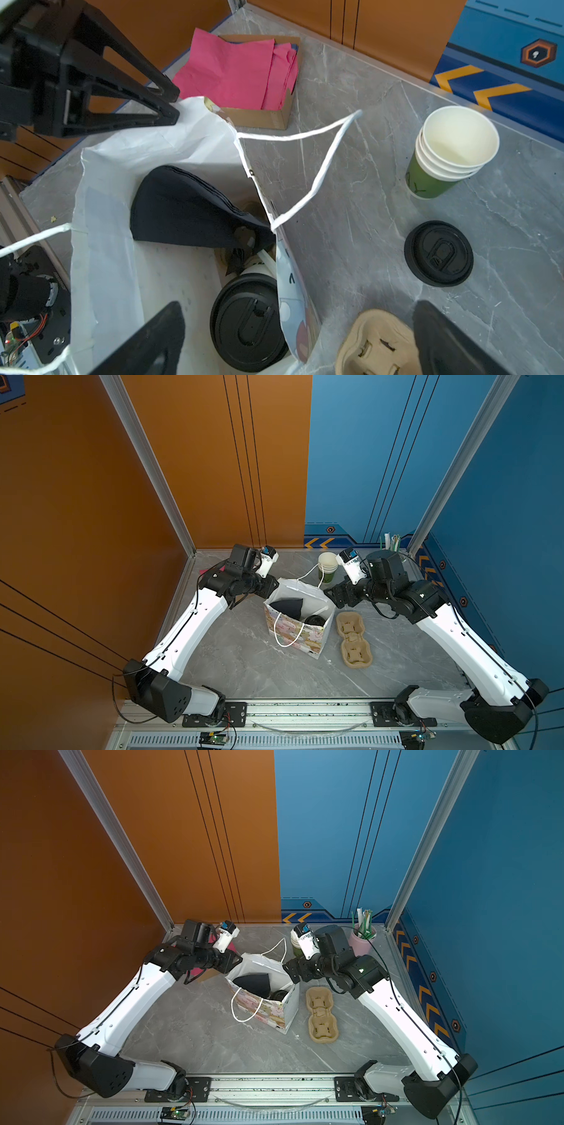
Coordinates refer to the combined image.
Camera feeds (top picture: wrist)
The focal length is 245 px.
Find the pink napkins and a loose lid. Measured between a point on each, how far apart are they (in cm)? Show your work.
Pink napkins: pixel (236, 72), depth ≈ 55.4 cm
Loose lid: pixel (439, 254), depth ≈ 35.4 cm
Difference in the image plane ≈ 47.3 cm
Depth difference = 55.4 - 35.4 = 20.0 cm
Total distance = sqrt(difference in the image plane^2 + depth difference^2) = sqrt(47.3^2 + 20.0^2) = 51.4 cm
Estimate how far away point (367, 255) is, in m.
0.398
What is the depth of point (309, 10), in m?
0.635
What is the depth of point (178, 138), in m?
0.241
